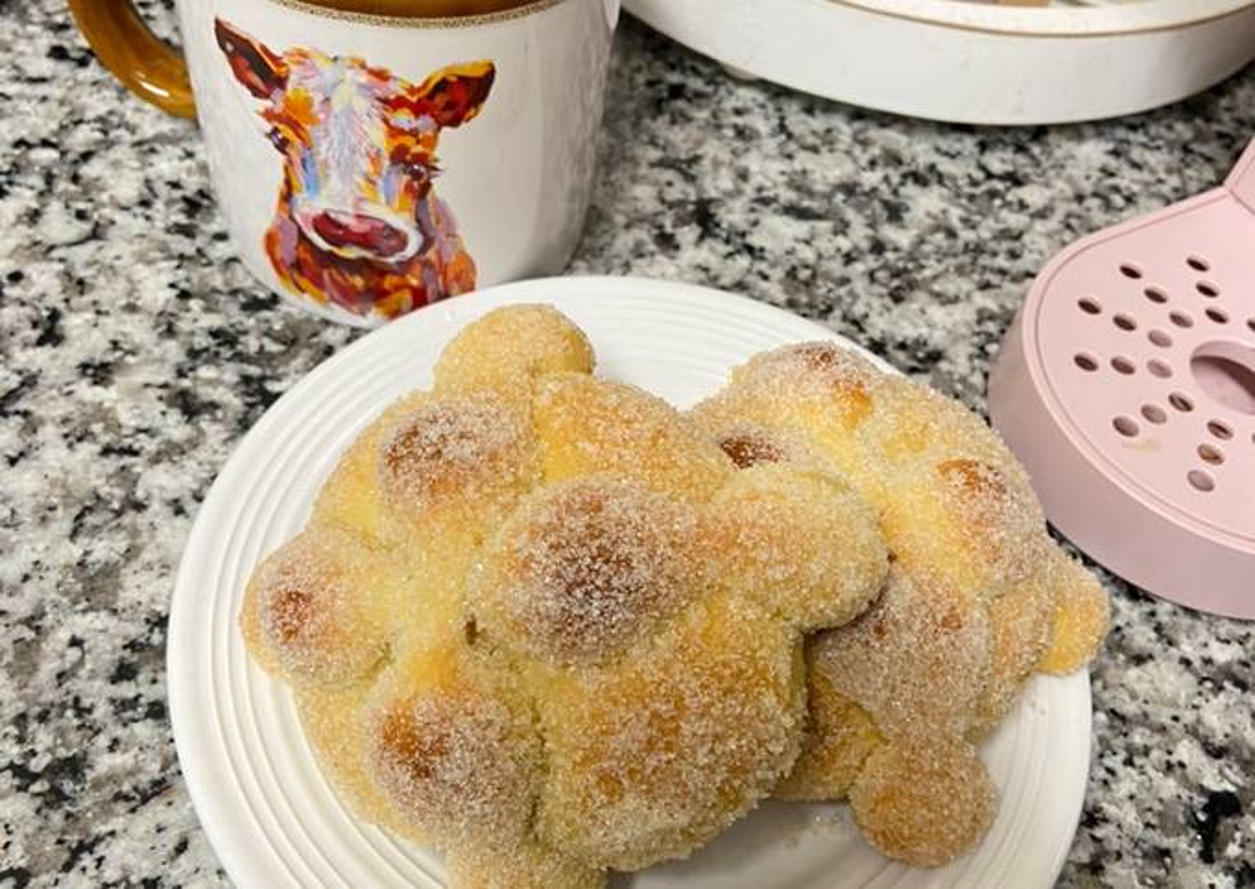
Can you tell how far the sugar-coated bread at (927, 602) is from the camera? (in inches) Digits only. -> 14.4
